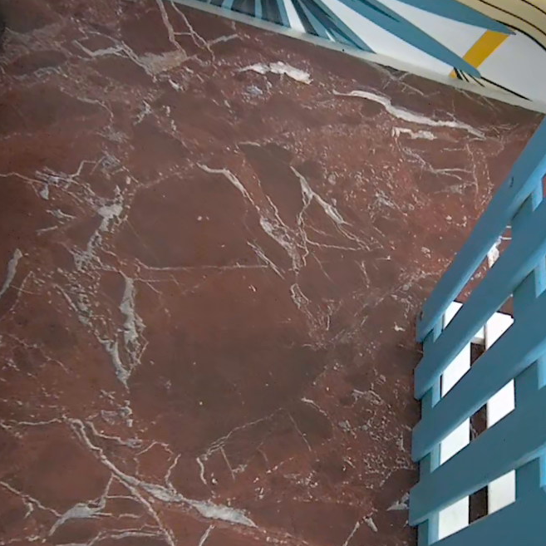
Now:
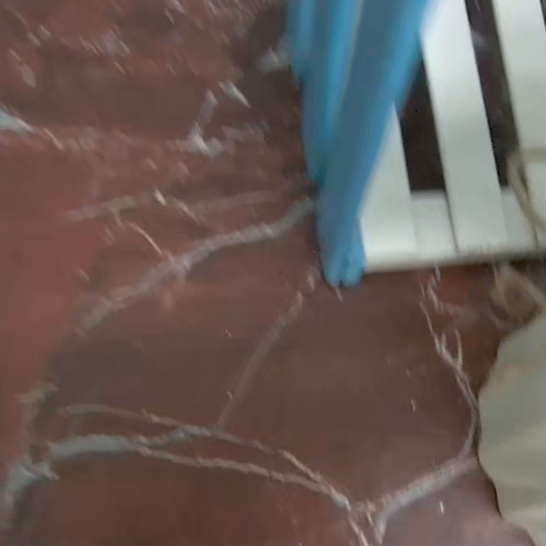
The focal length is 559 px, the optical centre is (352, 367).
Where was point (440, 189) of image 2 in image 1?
out of view
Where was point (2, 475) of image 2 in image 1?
out of view
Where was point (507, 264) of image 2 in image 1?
out of view
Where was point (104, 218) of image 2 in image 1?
out of view
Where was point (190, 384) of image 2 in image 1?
out of view
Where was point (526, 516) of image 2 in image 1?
out of view
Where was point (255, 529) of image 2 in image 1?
out of view
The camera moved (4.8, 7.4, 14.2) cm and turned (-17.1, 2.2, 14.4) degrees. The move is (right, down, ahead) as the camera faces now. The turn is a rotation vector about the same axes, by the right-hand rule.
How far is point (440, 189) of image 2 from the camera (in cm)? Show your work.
In image 1: out of view, so can't triangulate
Depth ≈ 19.0 cm
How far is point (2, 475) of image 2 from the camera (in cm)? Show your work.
In image 1: out of view, so can't triangulate
Depth ≈ 16.4 cm
